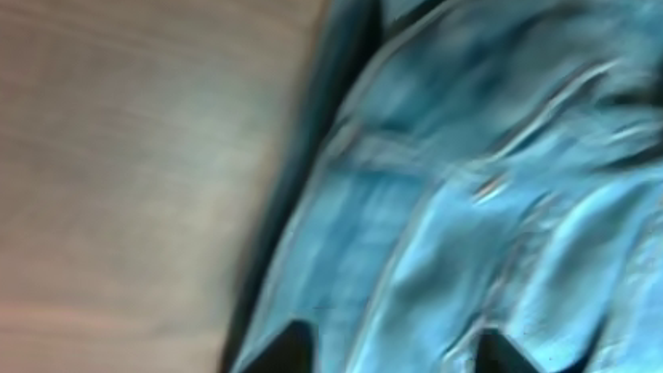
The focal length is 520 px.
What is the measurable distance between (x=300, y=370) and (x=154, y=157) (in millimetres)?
117

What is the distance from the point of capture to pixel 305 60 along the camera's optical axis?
0.159 meters

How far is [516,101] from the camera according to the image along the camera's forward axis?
144 mm

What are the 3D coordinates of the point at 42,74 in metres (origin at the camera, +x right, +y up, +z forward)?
(-0.084, 0.033, 0.162)

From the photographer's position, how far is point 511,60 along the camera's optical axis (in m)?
0.141

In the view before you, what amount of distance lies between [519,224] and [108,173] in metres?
0.138

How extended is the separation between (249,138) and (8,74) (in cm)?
7.0

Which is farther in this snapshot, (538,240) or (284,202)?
(284,202)

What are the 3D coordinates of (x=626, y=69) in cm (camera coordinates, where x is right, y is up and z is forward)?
(9.0, 3.6, 14.7)

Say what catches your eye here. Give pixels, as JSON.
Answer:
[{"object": "waistband", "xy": [447, 69]}]

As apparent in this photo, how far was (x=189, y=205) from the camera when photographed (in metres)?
0.194

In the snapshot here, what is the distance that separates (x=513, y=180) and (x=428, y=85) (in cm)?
3.9

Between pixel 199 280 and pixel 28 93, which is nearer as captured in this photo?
pixel 28 93

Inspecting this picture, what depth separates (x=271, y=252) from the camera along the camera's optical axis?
0.209 m

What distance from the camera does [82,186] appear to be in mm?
189

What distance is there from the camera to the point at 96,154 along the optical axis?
180 mm

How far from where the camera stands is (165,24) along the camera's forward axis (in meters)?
0.152

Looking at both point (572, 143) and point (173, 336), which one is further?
point (173, 336)
